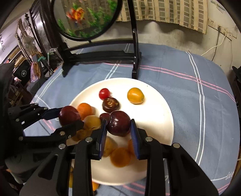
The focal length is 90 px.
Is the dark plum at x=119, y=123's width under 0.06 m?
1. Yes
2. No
1
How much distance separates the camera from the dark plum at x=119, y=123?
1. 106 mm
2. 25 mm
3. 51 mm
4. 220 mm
1
